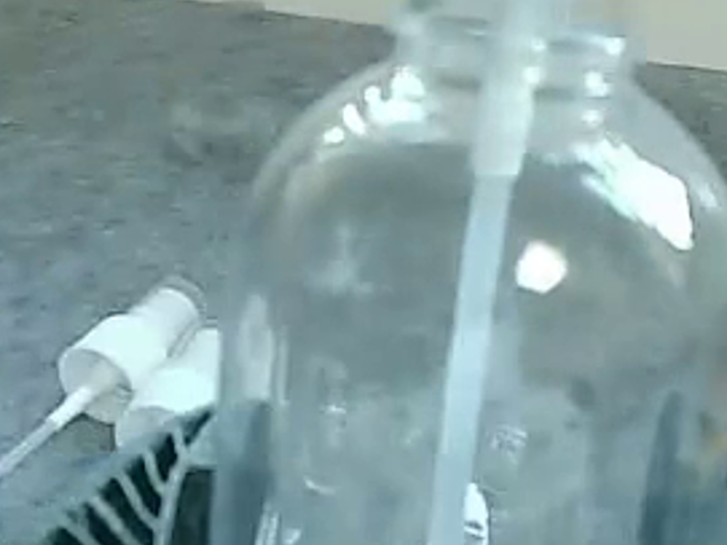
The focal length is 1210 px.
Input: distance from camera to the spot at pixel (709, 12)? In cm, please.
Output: 43.7 cm
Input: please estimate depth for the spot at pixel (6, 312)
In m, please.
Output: 0.344 m
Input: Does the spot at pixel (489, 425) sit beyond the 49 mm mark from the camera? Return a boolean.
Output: True
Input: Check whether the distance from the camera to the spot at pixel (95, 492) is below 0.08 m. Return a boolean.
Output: False
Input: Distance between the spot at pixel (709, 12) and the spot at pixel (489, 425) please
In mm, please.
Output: 360 mm
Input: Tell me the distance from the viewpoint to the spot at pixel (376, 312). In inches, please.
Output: 4.6 in
